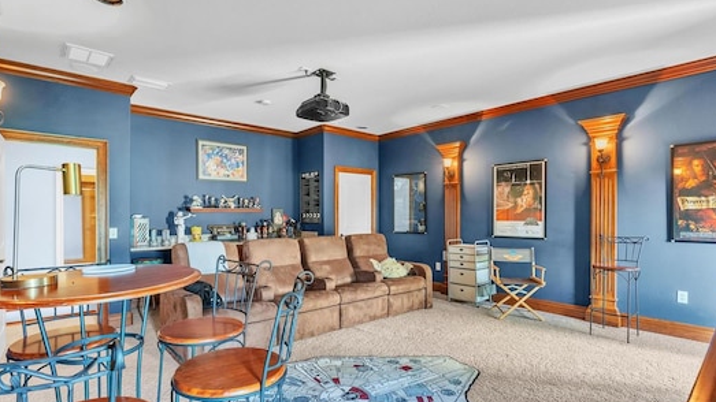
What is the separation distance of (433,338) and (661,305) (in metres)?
2.34

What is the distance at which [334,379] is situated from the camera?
2848 mm

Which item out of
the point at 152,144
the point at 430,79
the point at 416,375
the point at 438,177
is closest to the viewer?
the point at 416,375

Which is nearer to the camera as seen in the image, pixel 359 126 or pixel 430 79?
pixel 430 79

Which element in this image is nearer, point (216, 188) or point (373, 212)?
point (216, 188)

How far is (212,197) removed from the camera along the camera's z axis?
5806mm

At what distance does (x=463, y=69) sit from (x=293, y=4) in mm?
1902

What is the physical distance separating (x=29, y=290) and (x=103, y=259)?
120 inches

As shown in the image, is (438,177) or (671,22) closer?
(671,22)

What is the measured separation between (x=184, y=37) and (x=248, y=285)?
231 cm

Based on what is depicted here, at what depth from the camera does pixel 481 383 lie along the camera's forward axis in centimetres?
284

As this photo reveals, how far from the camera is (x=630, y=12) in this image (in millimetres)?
2835

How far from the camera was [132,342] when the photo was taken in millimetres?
3715

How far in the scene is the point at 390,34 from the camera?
3074 mm

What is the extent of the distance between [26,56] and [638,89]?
19.5 ft

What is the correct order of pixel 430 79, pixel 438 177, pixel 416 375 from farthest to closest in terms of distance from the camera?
1. pixel 438 177
2. pixel 430 79
3. pixel 416 375

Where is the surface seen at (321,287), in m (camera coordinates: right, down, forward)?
(-0.42, 0.96, 4.23)

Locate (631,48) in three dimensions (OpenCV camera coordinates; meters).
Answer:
(2.35, -1.31, 3.47)

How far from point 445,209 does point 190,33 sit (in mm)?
4249

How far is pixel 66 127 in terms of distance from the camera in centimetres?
380

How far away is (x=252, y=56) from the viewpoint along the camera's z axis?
3.43 metres

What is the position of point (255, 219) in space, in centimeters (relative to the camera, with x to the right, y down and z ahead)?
(-171, 31, 630)

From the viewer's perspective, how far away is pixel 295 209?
22.2ft
